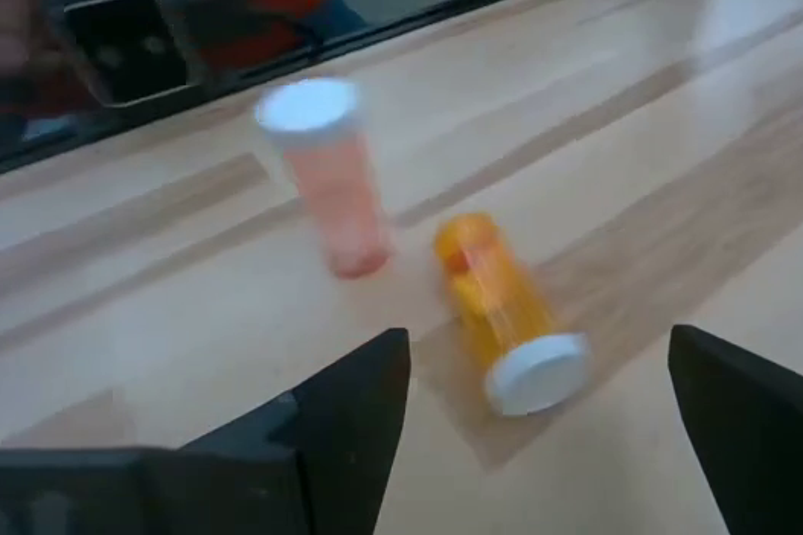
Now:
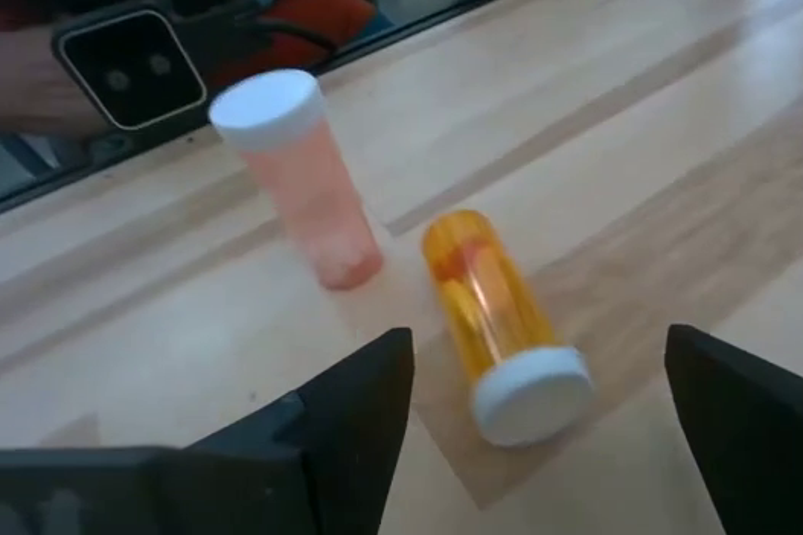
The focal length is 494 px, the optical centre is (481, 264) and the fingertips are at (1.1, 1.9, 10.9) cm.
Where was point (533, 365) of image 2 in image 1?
[538, 350]
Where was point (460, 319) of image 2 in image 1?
[471, 308]
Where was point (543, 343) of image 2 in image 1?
[547, 333]
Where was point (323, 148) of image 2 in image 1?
[359, 153]
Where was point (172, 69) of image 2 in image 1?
[166, 51]
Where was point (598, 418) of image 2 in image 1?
[591, 391]
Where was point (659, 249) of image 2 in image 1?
[635, 252]
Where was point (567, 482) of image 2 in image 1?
[568, 447]
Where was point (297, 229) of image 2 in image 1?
[319, 224]
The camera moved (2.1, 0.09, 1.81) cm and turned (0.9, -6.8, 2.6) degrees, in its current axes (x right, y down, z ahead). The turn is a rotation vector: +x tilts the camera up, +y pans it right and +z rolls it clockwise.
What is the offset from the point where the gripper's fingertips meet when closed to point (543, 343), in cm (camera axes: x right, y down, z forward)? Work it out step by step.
Match in image 1: (547, 333)
Lens distortion: small
With the camera's turn undone = (547, 333) rotated by (-0.9, 6.8, -2.6) degrees = (611, 338)
Shift in x = 611 - 543 = 68 px
Pixels from centre = 611 - 481 = 130 px
Depth = (focal length × move right - pixels from centre × move ahead) / shift = (494 × 2.1 - 130 × 1.81) / 68 = (1037.4 - 235.3) / 68 = 802.1 / 68 = 11.8 cm
Right of the camera = (x - centre x) × depth / focal length = (543 - 481) × 11.8 / 494 = 1.5 cm
Down from the camera = (y - centre y) × depth / focal length = (343 - 264) × 11.8 / 494 = 1.9 cm
Offset = (right, down, depth) - fingertips = (1.5, 1.9, 11.8) - (1.1, 1.9, 10.9) = (0.4, 0.0, 0.9) cm
Would the fingertips close on that exact spot? maybe
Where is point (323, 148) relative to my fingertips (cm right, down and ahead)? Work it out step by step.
Match in image 1: (359, 153)
Lens distortion: small
With the camera's turn undone = (359, 153) rotated by (-0.9, 6.8, -2.6) degrees = (415, 168)
Shift in x = 415 - 323 = 92 px
Pixels from centre = 415 - 481 = -66 px
Depth = (focal length × move right - pixels from centre × move ahead) / shift = (494 × 2.1 - (-66) × 1.81) / 92 = (1037.4 - (-119.46)) / 92 = 1156.86 / 92 = 12.6 cm
Right of the camera = (x - centre x) × depth / focal length = (323 - 481) × 12.6 / 494 = -4.0 cm
Down from the camera = (y - centre y) × depth / focal length = (148 - 264) × 12.6 / 494 = -3.0 cm
Offset = (right, down, depth) - fingertips = (-4.0, -3.0, 12.6) - (1.1, 1.9, 10.9) = (-5.1, -4.9, 1.7) cm
Would the fingertips close on that exact spot? no
